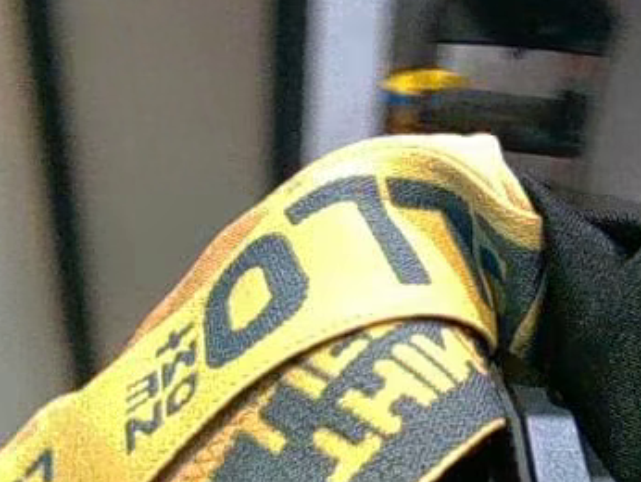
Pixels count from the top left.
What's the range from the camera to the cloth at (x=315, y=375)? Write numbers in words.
Eight centimetres
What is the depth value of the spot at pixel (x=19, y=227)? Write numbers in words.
Ninety-two centimetres
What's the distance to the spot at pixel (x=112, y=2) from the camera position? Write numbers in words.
Ninety-three centimetres
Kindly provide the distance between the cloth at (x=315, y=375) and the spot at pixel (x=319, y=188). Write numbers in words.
Three centimetres
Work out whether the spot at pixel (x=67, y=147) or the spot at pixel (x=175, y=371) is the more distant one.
The spot at pixel (x=67, y=147)
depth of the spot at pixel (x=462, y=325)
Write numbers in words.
Eight centimetres
